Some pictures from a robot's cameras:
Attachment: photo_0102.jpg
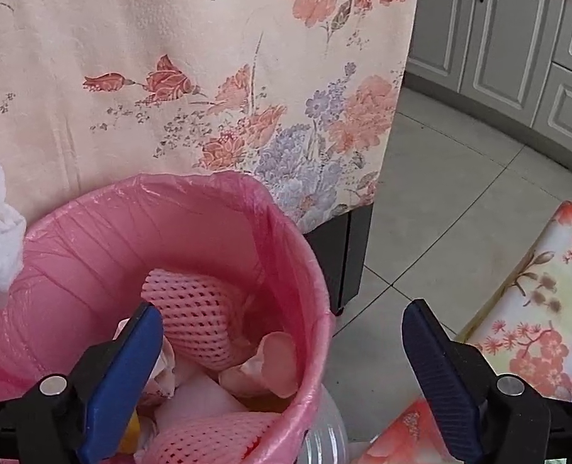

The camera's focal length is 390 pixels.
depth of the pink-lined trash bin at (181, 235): 30.9 cm
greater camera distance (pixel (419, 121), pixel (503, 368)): Pixel (419, 121)
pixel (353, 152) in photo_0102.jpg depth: 54.7 cm
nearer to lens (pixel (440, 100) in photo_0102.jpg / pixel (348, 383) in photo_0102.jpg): Pixel (348, 383) in photo_0102.jpg
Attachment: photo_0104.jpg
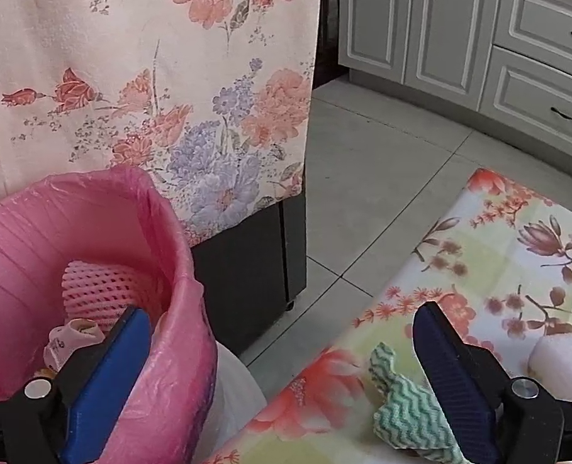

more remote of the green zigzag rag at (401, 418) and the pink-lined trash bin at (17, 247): The pink-lined trash bin
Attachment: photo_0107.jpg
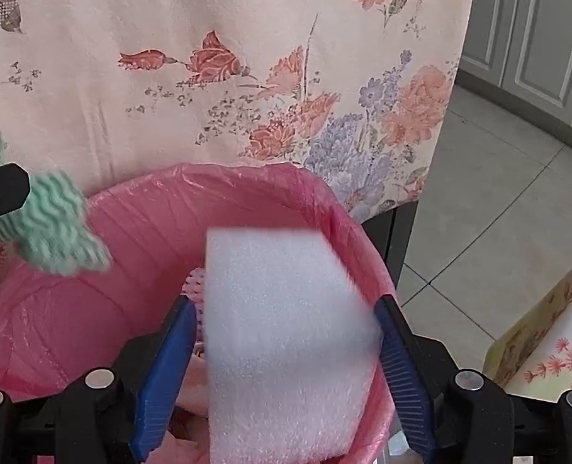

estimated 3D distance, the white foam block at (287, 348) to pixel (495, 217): 120.3 cm
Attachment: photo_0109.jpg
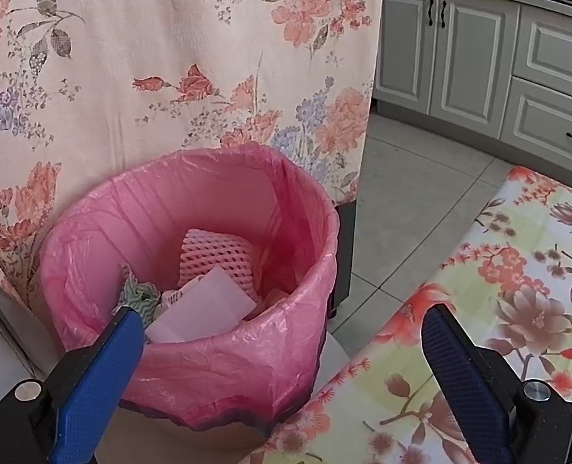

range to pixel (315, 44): 50.9 cm
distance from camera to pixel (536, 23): 113.9 cm
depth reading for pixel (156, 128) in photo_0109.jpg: 40.5 cm
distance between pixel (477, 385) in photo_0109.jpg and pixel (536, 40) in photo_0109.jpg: 166.6 cm
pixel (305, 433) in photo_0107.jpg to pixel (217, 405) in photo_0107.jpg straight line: 3.3 cm
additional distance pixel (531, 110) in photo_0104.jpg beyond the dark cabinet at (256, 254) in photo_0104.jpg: 54.8 cm
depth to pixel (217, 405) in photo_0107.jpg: 10.4 cm
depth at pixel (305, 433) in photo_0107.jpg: 11.6 cm
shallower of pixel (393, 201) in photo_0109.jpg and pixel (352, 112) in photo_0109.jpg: Pixel (352, 112) in photo_0109.jpg
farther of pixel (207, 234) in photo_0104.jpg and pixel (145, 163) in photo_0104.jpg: Pixel (207, 234) in photo_0104.jpg
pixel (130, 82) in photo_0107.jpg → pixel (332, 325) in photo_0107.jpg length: 23.6 cm
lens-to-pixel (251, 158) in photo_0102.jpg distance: 40.6 cm
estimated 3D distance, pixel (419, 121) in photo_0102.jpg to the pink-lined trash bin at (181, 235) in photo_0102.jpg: 151.9 cm
